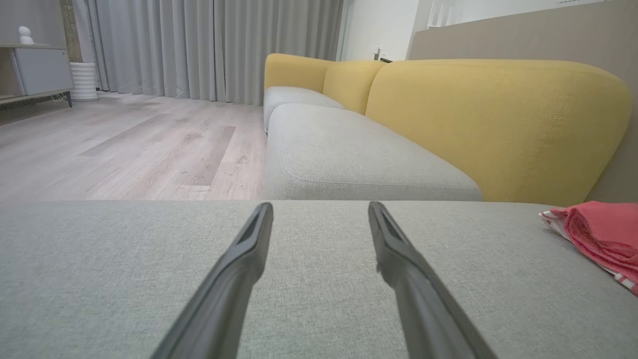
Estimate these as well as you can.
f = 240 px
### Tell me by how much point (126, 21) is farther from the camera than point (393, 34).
Close to 0.83m.

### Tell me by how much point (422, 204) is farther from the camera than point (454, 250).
Close to 0.15m.

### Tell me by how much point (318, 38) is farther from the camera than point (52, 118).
Close to 1.49m.

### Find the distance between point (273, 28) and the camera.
About 3.01m from the camera.

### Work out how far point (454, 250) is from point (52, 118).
Roughly 2.61m.

